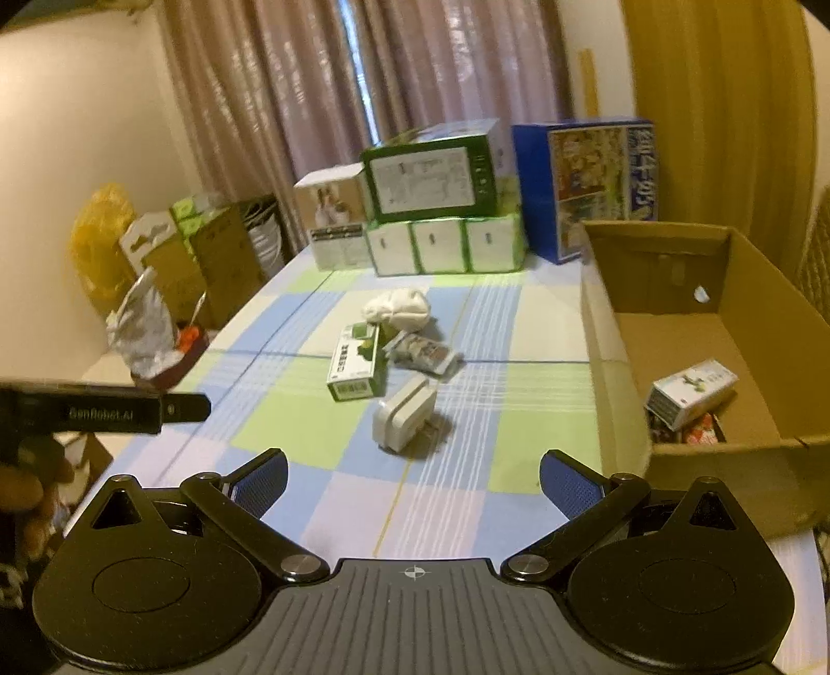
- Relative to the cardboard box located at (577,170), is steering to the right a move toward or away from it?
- toward
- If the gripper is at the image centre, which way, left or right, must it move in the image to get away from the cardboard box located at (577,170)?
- left
